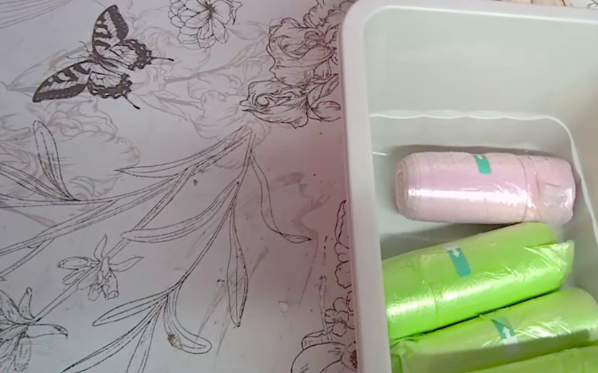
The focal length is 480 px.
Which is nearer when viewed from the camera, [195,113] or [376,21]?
[376,21]

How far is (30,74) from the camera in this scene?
401mm

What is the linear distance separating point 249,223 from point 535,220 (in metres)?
0.204

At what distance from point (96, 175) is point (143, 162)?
29 millimetres

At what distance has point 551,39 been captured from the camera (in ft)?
0.880

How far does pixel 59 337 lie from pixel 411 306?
20.9cm

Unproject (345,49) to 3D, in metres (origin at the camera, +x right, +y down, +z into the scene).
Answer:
(0.025, -0.066, 0.247)

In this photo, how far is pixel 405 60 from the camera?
0.280m

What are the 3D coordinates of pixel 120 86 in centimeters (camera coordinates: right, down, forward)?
(-12.1, -7.0, 40.0)

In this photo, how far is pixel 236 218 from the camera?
1.197ft

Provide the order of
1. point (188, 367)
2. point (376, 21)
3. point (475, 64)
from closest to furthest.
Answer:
point (376, 21), point (475, 64), point (188, 367)

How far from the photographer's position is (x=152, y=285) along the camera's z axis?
350 mm

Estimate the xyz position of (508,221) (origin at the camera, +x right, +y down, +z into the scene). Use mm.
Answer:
(149, 24, 322)

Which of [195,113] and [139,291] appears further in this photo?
[195,113]

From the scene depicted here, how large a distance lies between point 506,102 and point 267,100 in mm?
186

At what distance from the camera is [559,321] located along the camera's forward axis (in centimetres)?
28.2

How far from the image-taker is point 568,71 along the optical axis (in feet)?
0.944

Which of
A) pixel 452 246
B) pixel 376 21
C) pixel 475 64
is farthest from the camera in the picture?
pixel 452 246

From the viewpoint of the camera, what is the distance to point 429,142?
13.17 inches

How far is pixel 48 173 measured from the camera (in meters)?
0.376

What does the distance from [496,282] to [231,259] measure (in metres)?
0.178

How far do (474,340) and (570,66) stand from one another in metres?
0.179

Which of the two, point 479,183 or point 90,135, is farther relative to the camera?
point 90,135
